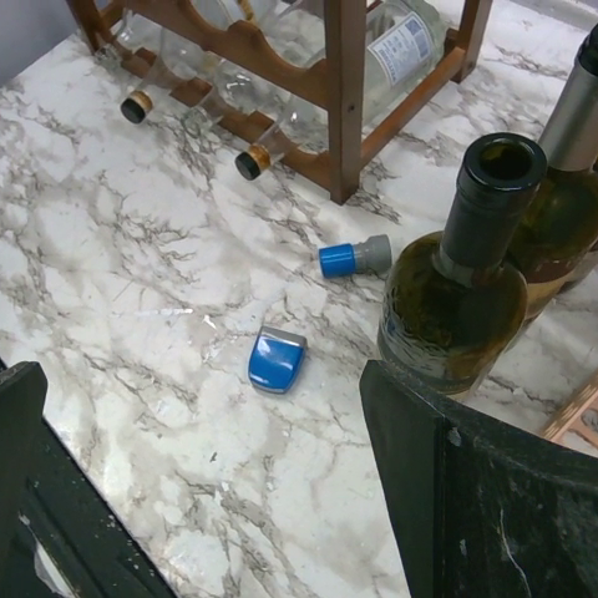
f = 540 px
Query: To tow the wine bottle near [452, 310] over to the small blue plastic cap near [277, 355], which way should the robot drag it, left or right?
A. right
B. left
Result: B
Query: To push the small blue plastic cap near [277, 355] toward the wine bottle near [452, 310], which side of the small blue plastic cap near [277, 355] does my hand go on, right or left, from the camera's view?
A. left
B. right
Result: A
Query: Comparing closeness to the camera, which of these claims is a mistake: the wine bottle near [452, 310] is nearer or the small blue plastic cap near [277, 355] is nearer?
A. the small blue plastic cap is nearer
B. the wine bottle is nearer
Result: A
